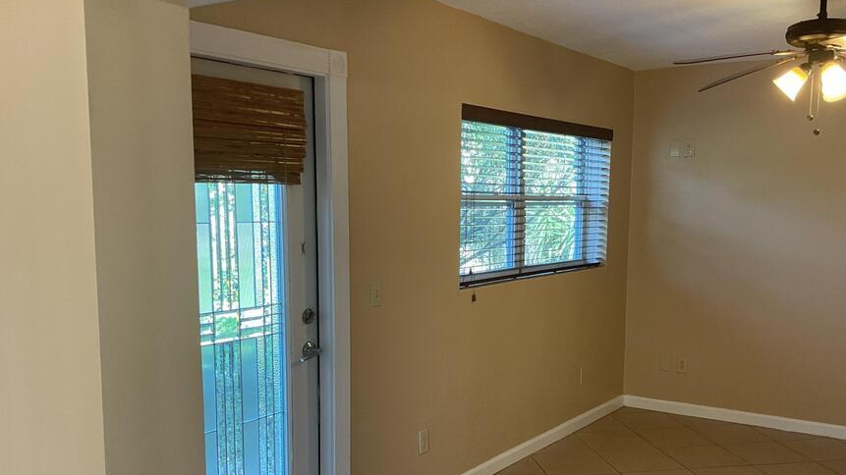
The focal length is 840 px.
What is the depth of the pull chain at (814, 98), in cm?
350.2
